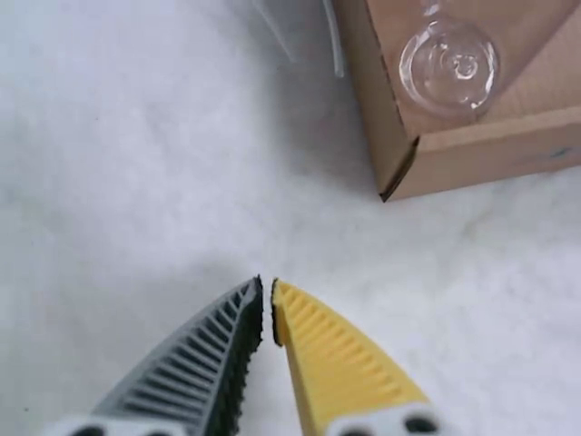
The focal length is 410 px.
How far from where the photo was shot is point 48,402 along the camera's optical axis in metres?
0.149

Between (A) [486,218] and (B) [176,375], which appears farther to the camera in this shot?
(A) [486,218]

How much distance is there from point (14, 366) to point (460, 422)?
161mm

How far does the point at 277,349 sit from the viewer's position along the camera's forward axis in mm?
147

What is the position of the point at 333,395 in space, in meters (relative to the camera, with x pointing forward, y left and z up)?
(0.087, -0.009, -0.037)

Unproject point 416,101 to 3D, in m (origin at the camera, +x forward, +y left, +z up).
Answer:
(0.156, -0.048, 0.045)

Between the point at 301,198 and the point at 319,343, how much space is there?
0.219 ft

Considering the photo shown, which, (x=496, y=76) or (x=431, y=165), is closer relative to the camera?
(x=431, y=165)

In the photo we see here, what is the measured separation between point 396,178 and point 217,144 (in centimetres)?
7.4

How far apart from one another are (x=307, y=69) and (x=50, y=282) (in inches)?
5.13

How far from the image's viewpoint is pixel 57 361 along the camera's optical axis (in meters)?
0.152

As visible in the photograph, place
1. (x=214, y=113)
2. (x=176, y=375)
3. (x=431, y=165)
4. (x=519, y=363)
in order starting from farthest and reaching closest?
(x=214, y=113) → (x=519, y=363) → (x=431, y=165) → (x=176, y=375)

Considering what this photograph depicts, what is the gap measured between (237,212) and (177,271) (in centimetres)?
3.2

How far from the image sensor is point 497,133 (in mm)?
96

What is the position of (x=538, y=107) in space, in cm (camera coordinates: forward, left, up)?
(15.3, -9.2, 4.2)

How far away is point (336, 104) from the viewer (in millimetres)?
162

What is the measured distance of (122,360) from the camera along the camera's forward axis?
0.493 feet

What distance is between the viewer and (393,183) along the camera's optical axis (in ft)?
0.428

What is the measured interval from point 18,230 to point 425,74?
170 millimetres

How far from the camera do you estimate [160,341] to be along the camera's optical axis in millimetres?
151

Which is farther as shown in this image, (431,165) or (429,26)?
(429,26)

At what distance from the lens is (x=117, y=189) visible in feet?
0.532

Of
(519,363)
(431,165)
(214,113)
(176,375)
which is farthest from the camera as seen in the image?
(214,113)
